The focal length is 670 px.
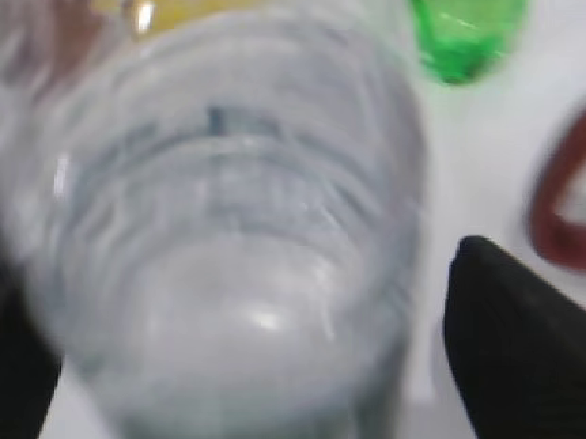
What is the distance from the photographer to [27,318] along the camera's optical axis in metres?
0.102

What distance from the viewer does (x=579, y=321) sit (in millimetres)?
94

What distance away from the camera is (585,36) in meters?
0.245

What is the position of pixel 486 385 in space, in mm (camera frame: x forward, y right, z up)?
(109, 30, -26)

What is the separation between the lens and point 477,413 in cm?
11.4

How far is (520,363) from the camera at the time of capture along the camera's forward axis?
97 millimetres

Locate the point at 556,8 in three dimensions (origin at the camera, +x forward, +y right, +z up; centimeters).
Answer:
(25.8, 10.2, 8.2)

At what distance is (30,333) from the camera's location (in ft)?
0.340

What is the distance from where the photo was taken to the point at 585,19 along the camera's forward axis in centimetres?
25.2

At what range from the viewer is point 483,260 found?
0.365ft

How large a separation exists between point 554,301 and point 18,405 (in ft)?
0.261

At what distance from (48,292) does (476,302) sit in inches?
2.75

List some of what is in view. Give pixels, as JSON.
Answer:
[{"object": "bottle", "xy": [208, 196]}]
